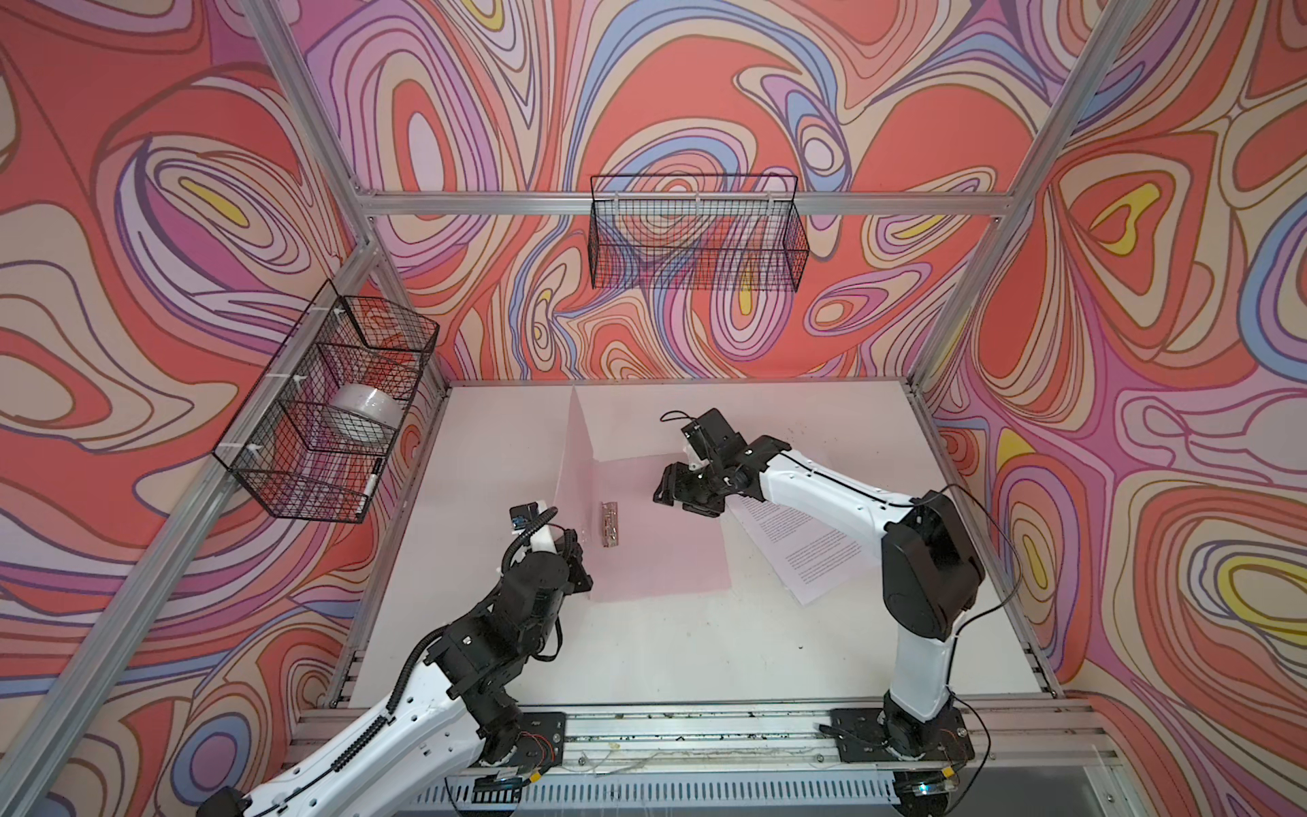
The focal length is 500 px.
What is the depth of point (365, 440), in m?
0.748
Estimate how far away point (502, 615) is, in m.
0.570
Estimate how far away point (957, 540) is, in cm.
51.0
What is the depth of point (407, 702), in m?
0.496
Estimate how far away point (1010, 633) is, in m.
0.860
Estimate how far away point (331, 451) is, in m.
0.769
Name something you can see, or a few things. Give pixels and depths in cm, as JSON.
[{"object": "aluminium base rail", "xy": [768, 755], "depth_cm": 73.5}, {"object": "white tape roll", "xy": [359, 410], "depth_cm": 72.1}]
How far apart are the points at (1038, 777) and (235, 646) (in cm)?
115.1
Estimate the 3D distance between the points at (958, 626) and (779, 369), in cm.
80.3
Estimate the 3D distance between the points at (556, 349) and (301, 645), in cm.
74.9
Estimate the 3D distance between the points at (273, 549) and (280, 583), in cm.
5.6
